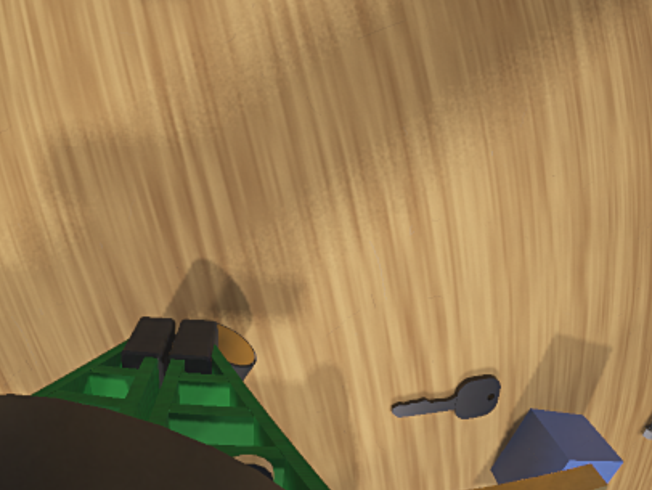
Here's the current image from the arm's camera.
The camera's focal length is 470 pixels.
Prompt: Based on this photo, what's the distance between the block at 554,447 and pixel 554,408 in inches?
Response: That's roughly 1.4in.

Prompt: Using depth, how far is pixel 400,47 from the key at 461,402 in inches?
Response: Somewhere around 6.1in.

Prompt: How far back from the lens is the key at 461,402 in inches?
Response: It's roughly 8.0in from the lens.

